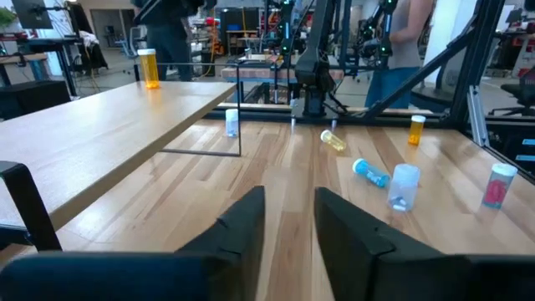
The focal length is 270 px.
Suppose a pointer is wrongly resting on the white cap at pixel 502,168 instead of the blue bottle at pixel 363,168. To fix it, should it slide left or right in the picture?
Left.
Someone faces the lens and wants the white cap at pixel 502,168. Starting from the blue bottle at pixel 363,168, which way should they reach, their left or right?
Left.
